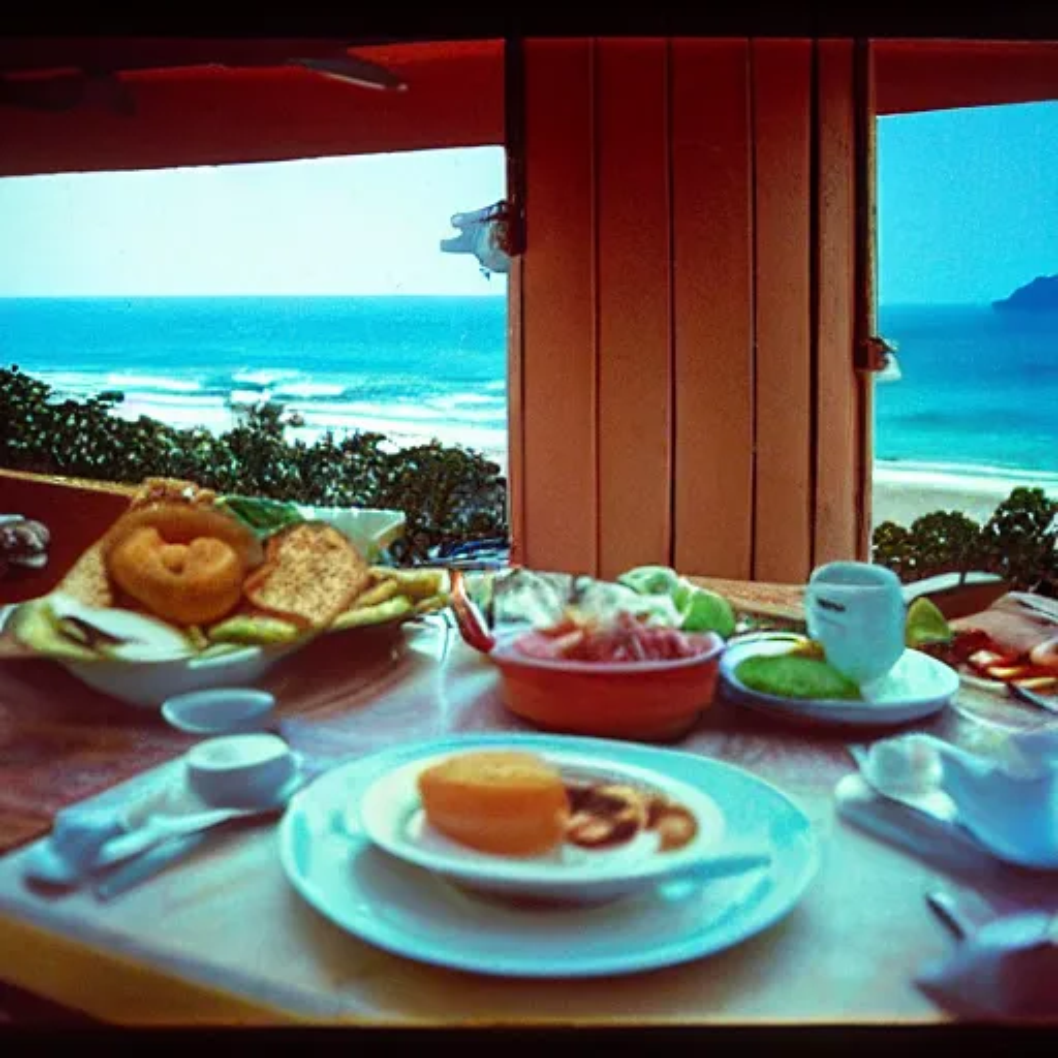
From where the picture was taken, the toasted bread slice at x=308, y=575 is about 134.8 cm away.
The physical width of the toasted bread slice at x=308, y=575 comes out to 8.3 cm.
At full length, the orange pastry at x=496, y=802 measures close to 8.4 cm.
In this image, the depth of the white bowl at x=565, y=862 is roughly 106.4 cm.
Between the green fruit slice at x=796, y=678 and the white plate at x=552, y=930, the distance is 27.7 cm.
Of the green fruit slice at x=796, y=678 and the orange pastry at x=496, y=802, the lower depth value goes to the orange pastry.
